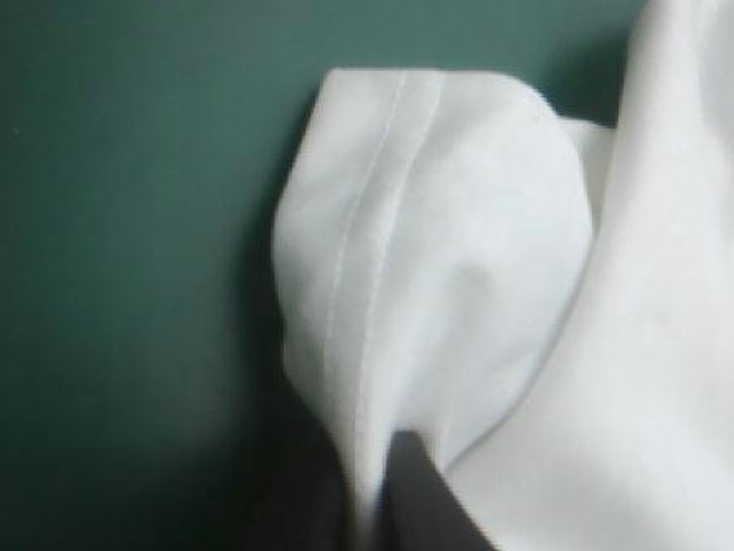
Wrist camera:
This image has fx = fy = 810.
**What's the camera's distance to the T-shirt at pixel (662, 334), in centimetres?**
15.4 cm

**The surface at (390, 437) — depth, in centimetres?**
11.3 cm

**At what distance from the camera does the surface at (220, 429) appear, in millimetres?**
137 mm

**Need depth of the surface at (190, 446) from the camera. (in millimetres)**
134 mm

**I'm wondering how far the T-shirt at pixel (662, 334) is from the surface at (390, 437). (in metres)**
0.067 m

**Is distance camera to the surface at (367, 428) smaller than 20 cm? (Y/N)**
Y

